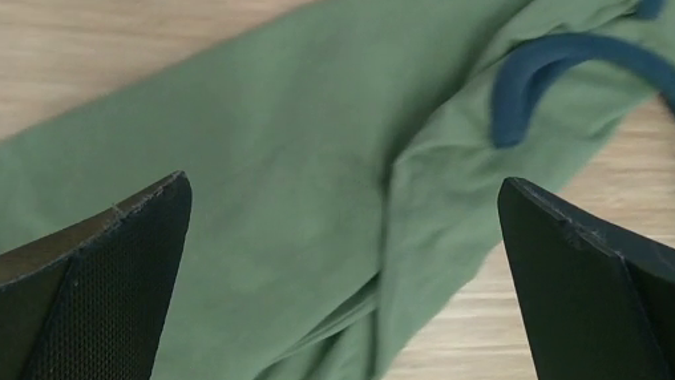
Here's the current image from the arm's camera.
Question: Judging by the photo, is the olive cloth at (x=347, y=137) more to the left or more to the right than the navy-edged strap at (x=526, y=73)?
Answer: left

Question: Tell me if the olive cloth at (x=347, y=137) is up or down from the navy-edged strap at (x=526, y=73) in this photo.
Answer: down

Question: Does a forward translation of 20cm leave the gripper's fingertips short of the point level with the navy-edged strap at (x=526, y=73)? Reply YES or NO.
Answer: NO

